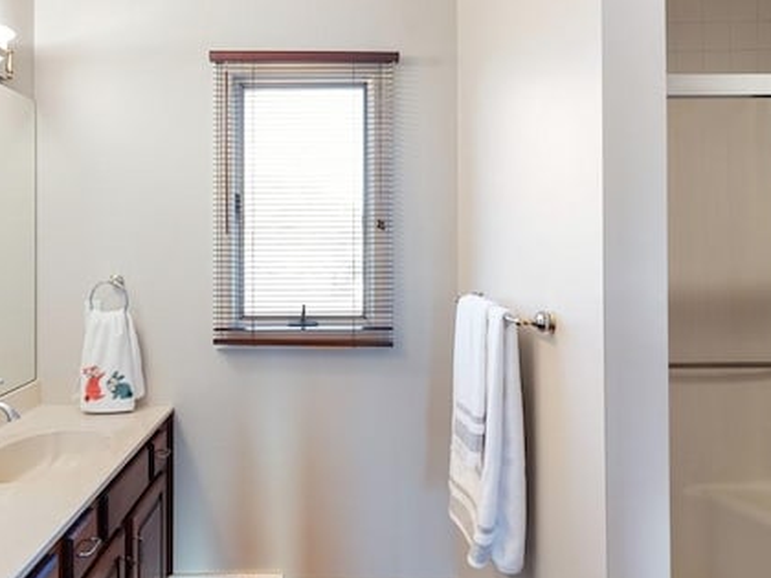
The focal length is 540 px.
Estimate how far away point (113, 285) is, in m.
2.074
